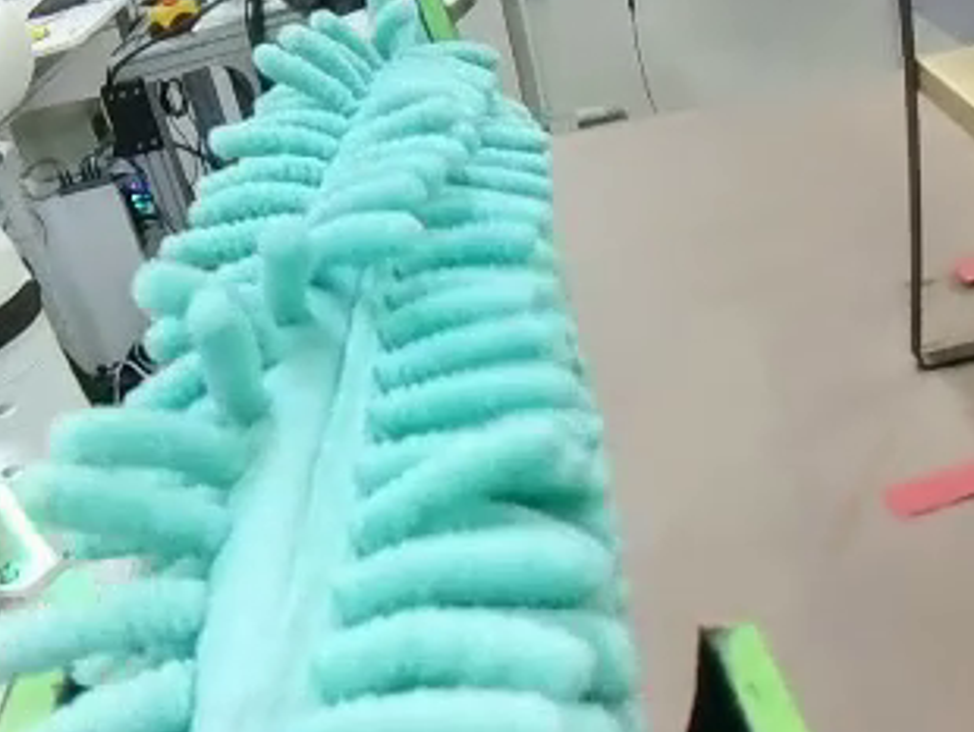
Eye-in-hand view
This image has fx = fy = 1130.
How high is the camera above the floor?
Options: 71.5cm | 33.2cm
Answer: 33.2cm
